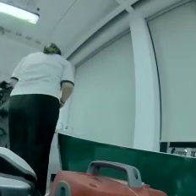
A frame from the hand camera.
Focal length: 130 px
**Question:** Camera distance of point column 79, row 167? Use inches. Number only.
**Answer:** 26.1

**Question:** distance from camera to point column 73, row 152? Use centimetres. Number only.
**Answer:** 72.0

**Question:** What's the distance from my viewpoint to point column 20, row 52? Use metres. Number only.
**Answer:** 3.044

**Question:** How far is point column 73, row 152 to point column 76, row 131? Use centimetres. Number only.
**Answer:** 153.0

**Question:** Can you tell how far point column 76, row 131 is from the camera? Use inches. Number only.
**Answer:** 87.0

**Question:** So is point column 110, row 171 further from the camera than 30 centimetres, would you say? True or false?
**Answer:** true

